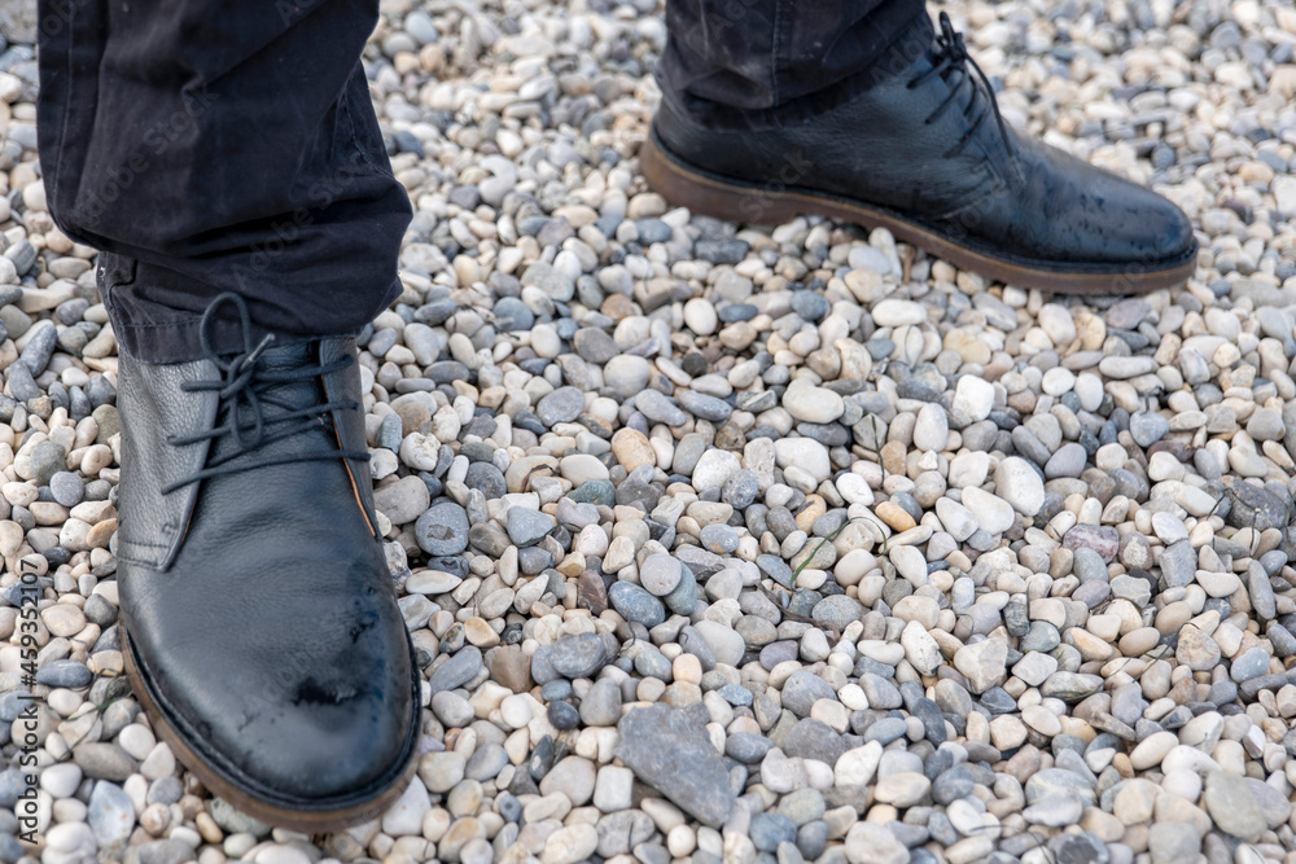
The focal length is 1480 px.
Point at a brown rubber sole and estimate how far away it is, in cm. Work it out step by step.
Location: (907, 231)
Endpoints: (639, 169), (1187, 277)
Apparent size = sqrt((1187 - 639)^2 + (277 - 169)^2) = 559 px
True size ≈ 30.2 cm
Depth = focal length * true size / apparent size = 1480 * 30.2 / 559 = 80.0 cm
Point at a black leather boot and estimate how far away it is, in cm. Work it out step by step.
Location: (935, 184)
Endpoints: (655, 126), (1191, 235)
Apparent size = sqrt((1191 - 655)^2 + (235 - 126)^2) = 547 px
True size ≈ 28.5 cm
Depth = focal length * true size / apparent size = 1480 * 28.5 / 547 = 77.1 cm
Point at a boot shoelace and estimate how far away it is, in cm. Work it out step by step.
Location: (253, 403)
Endpoints: (209, 305), (287, 463)
Apparent size = sqrt((287 - 209)^2 + (463 - 305)^2) = 176 px
True size ≈ 7.0 cm
Depth = focal length * true size / apparent size = 1480 * 7.0 / 176 = 58.9 cm
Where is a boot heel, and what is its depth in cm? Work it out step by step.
Location: (714, 191)
Endpoints: (639, 165), (809, 211)
Apparent size = sqrt((809 - 639)^2 + (211 - 165)^2) = 176 px
True size ≈ 9.7 cm
Depth = focal length * true size / apparent size = 1480 * 9.7 / 176 = 81.6 cm
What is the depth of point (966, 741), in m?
0.604
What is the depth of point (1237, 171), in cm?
88.0
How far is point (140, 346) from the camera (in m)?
0.594
